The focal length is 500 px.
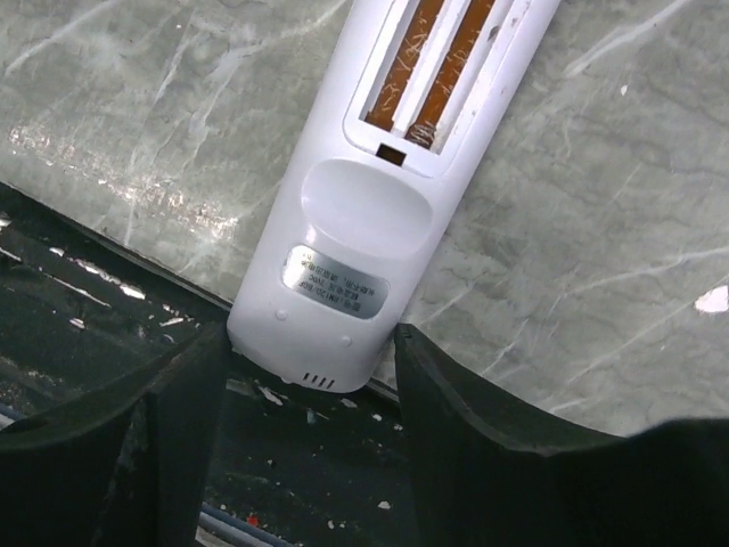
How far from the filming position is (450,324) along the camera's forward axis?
0.15 meters

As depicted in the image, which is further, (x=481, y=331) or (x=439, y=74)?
(x=481, y=331)

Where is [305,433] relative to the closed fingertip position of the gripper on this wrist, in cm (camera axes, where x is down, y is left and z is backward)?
(3.5, 0.2, -1.4)

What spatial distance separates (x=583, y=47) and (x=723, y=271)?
3.05 inches

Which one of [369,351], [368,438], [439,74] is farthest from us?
[368,438]

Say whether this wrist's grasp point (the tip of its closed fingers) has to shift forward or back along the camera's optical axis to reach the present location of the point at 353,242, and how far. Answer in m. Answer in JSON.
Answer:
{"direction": "back", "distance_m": 0.023}

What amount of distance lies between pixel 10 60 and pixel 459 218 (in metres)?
0.13

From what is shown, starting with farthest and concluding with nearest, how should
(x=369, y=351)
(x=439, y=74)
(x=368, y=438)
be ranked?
(x=368, y=438)
(x=369, y=351)
(x=439, y=74)

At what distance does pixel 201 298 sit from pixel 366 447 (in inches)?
2.86

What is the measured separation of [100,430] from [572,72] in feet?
0.45

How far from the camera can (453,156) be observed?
0.399 ft

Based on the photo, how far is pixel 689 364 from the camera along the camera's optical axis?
0.522 feet

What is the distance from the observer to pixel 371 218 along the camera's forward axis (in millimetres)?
124

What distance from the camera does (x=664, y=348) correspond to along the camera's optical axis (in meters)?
0.16

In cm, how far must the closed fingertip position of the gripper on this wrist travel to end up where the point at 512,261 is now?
6.4

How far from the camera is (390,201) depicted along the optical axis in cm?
12.3

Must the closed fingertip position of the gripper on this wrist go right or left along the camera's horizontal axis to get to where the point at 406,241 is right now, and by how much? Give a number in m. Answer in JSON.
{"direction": "right", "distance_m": 0.028}

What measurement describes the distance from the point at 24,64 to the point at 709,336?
215 millimetres

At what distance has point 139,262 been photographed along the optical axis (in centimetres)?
14.6

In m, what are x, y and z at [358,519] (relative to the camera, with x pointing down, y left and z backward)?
(0.085, 0.002, -0.171)

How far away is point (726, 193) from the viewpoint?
0.14 m

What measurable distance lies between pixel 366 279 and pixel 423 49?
0.06 meters

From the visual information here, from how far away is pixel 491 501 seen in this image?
0.06 meters

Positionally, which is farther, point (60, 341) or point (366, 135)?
point (60, 341)

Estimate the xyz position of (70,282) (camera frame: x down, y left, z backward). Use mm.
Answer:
(3, 91, -146)

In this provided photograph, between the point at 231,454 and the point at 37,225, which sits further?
the point at 231,454

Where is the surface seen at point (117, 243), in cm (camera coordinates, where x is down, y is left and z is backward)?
(-0.9, 7.5, -14.4)
